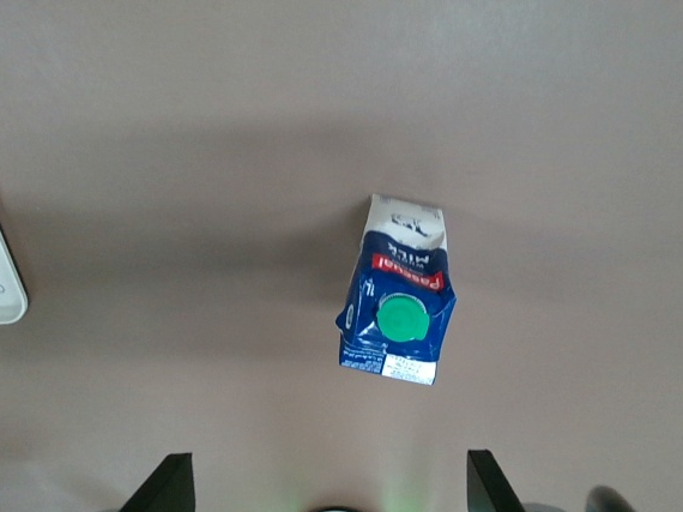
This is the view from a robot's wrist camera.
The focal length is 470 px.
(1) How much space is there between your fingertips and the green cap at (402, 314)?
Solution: I'd put it at 16.3 centimetres.
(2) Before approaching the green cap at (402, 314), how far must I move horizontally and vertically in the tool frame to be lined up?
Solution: Go 4.0 centimetres to the right and 2.5 centimetres up.
